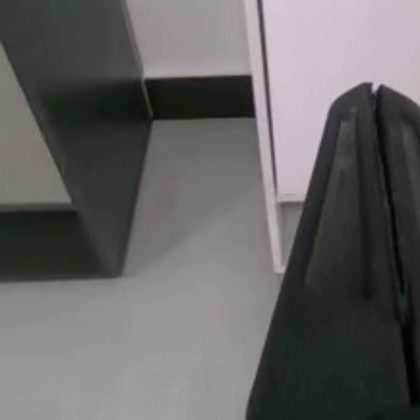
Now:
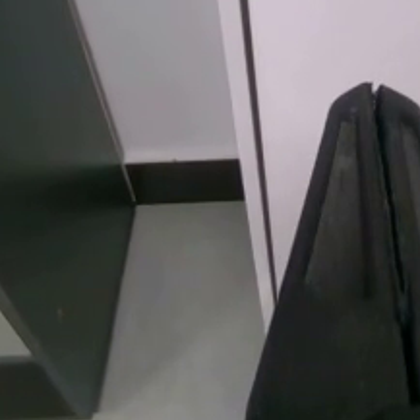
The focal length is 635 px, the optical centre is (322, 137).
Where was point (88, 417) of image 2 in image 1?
[114, 276]
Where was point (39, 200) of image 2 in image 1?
[81, 77]
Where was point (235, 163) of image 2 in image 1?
[247, 79]
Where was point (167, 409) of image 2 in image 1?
[182, 275]
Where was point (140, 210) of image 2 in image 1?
[156, 124]
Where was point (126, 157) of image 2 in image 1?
[145, 72]
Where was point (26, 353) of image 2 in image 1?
[69, 201]
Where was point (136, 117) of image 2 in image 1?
[155, 35]
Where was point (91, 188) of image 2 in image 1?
[119, 88]
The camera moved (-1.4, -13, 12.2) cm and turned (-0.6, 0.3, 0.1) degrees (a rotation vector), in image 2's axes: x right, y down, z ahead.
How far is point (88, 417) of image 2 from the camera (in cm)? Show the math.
Match in image 1: (114, 276)
Lens distortion: small
Without the rotation = (114, 276) rotated by (0.6, -0.3, -0.1) degrees = (111, 270)
Shift in y = 270 - 417 = -147 px
Pixels from centre = 270 - 137 = 133 px
Depth = (focal length · move down - pixels from centre · move ahead) / shift = (635 · (-13) - 133 · 12.2) / (-147) = (-8255 - 1622.6) / (-147) = -9877.6 / (-147) = 67.2 cm
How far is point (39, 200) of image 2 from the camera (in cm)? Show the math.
Match in image 1: (81, 77)
Lens distortion: small
Without the rotation = (81, 77) rotated by (0.6, -0.3, -0.1) degrees = (77, 71)
Shift in y = 71 - 200 = -129 px
Pixels from centre = 71 - 137 = -66 px
Depth = (focal length · move down - pixels from centre · move ahead) / shift = (635 · (-13) - (-66) · 12.2) / (-129) = (-8255 - (-805.2)) / (-129) = -7449.8 / (-129) = 57.8 cm
